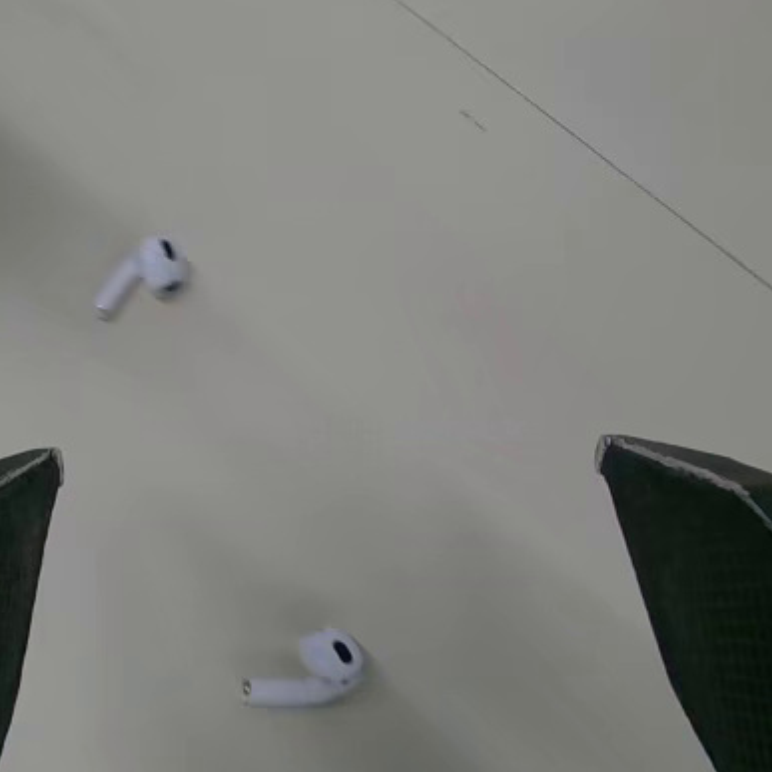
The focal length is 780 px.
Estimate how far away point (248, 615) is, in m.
0.194
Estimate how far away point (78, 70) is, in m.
0.259
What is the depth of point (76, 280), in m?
0.232
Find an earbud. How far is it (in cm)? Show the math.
Location: (332, 653)
Edge pixels: (265, 705), (356, 644)
Span in the image = sqrt((356 - 265)**2 + (705 - 644)**2) = 110 px
Physical span ~ 2.7 cm
Distance from the camera = focal length * physical span / span in the image = 780 * 2.7 / 110 = 19.1 cm
